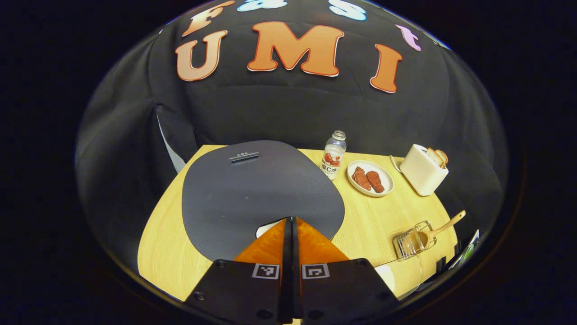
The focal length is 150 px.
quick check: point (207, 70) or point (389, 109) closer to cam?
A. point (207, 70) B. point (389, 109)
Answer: A.
